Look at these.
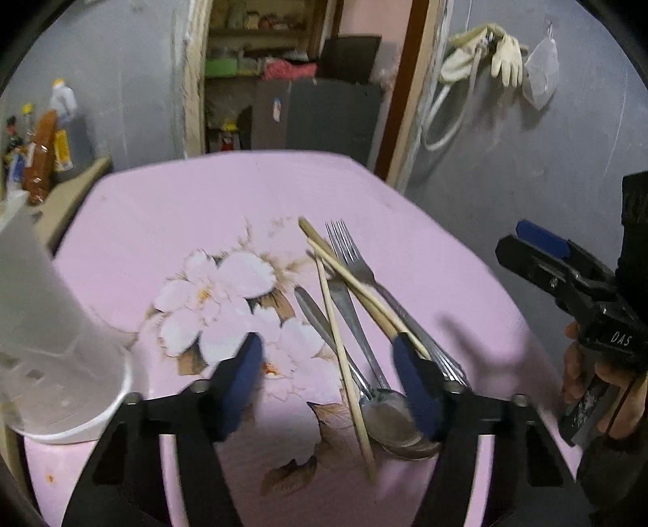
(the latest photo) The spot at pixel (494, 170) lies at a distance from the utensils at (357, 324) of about 78.4 centimetres.
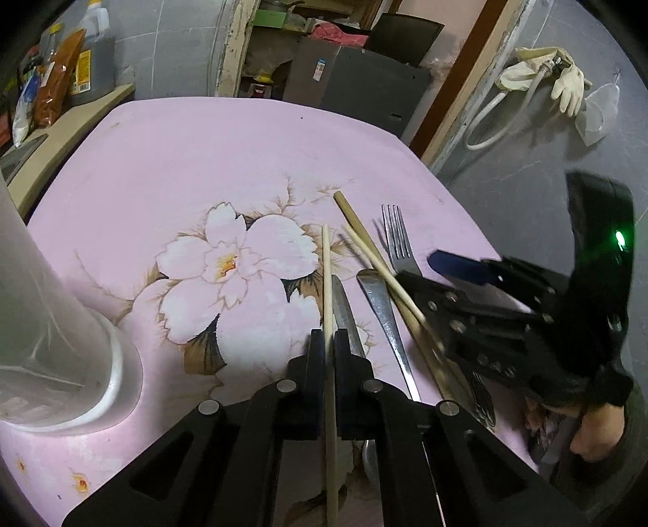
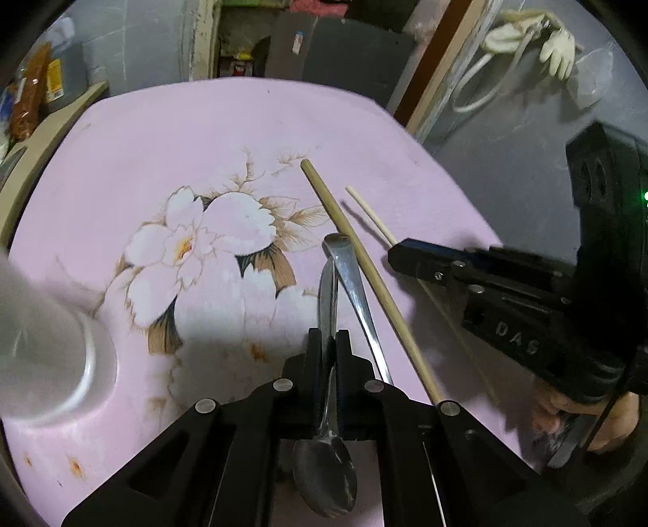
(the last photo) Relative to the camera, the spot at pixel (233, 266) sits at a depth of 13.3 centimetres.
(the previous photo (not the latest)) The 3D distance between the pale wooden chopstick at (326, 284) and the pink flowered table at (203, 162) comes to 14.9 centimetres.
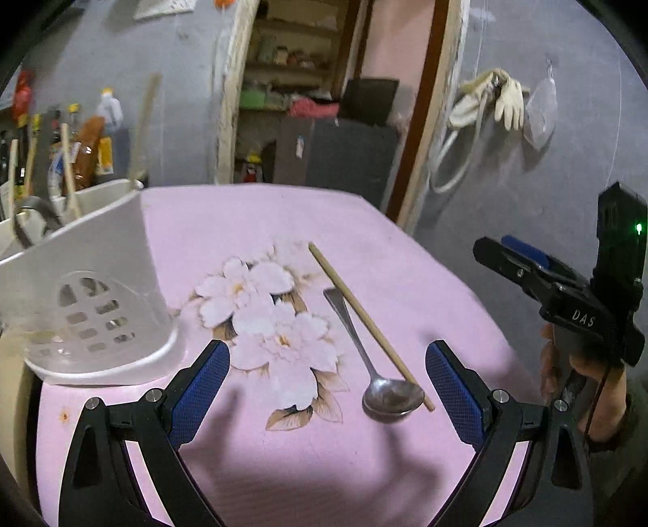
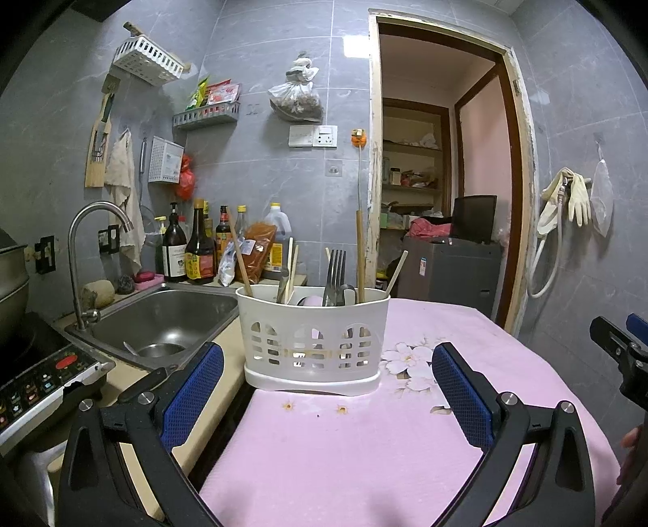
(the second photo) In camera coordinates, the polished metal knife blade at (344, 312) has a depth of 14.5 centimetres.
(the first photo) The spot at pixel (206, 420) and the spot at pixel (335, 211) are 24.9 centimetres apart.
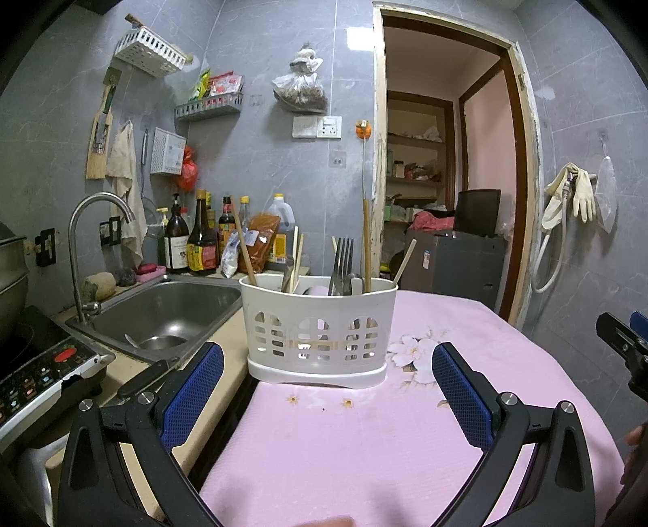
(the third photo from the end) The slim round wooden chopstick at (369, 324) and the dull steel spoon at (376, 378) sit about 5.9 centimetres from each other.
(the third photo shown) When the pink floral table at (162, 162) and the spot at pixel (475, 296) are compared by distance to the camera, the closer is the spot at pixel (475, 296).
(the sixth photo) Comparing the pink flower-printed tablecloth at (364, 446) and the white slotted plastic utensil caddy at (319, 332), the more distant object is the white slotted plastic utensil caddy.
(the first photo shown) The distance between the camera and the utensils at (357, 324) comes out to 17.7 centimetres.
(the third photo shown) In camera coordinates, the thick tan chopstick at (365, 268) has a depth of 15.9 centimetres.
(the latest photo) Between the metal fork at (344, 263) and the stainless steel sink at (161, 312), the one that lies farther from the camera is the stainless steel sink.
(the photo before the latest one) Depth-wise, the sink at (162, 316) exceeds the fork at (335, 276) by 35.0 centimetres.
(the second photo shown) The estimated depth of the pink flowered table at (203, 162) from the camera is 17.9 centimetres.
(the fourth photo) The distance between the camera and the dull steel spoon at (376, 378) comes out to 18.1 centimetres.
